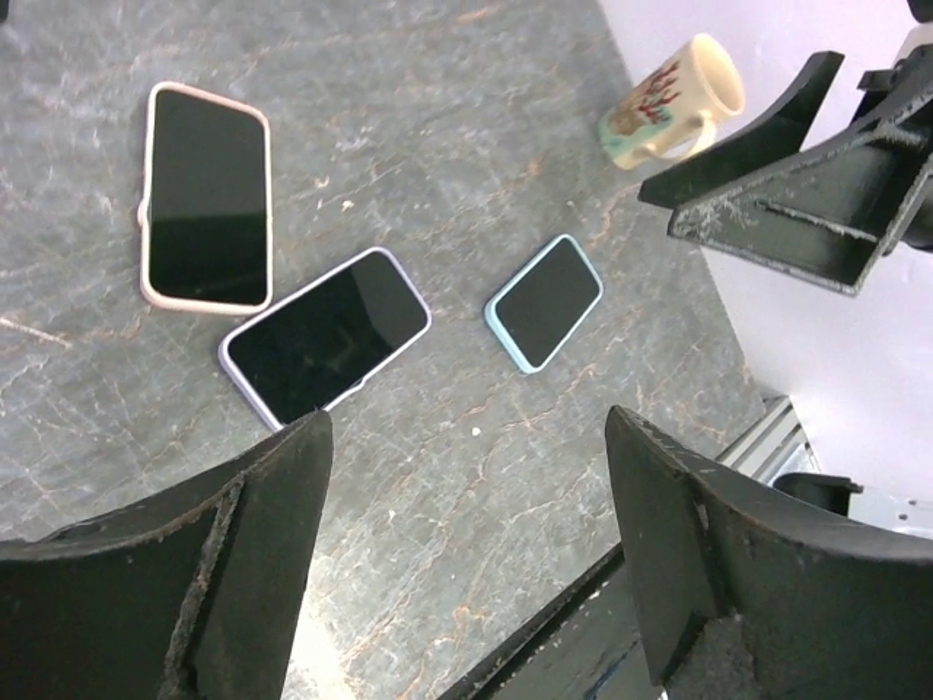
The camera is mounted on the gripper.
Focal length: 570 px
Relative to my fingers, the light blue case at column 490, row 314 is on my right.
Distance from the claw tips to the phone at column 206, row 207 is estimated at 29 centimeters.
